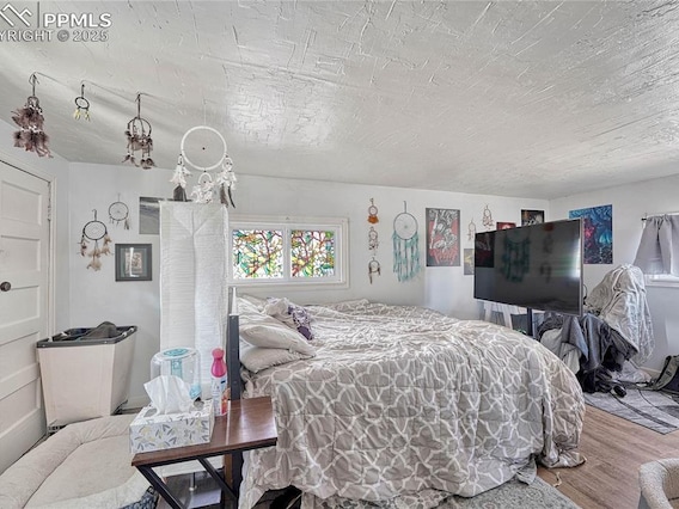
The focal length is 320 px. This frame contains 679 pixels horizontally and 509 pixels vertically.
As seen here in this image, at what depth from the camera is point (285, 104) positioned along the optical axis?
1.85 metres

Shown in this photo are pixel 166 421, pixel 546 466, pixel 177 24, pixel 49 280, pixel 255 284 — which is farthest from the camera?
pixel 255 284

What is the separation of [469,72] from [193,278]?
1578 millimetres

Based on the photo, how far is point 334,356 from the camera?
1950 millimetres

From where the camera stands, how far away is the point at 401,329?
264 cm

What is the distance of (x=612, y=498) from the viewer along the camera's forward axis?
1.72 metres

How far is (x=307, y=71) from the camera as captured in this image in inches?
59.8

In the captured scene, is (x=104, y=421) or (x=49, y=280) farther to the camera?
(x=49, y=280)

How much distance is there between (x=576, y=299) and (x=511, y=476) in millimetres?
1370

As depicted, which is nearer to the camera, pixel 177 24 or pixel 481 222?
pixel 177 24

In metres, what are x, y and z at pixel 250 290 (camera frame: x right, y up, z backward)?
(-0.96, -0.40, -3.50)

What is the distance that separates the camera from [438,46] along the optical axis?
134 centimetres

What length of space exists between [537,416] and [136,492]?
226 centimetres

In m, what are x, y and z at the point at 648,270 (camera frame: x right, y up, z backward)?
(3.43, -0.18, -3.51)

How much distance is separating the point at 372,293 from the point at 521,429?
218cm

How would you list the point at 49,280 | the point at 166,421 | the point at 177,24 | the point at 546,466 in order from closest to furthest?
the point at 166,421, the point at 177,24, the point at 546,466, the point at 49,280

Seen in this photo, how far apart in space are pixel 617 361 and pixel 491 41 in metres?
3.48

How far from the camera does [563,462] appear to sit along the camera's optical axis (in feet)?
6.51

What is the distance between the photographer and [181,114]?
1959mm

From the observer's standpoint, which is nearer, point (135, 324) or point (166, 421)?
point (166, 421)

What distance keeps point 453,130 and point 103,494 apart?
2838 millimetres

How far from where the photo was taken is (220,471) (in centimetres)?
186

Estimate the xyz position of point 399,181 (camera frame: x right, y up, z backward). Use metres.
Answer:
(0.71, 0.85, -3.72)
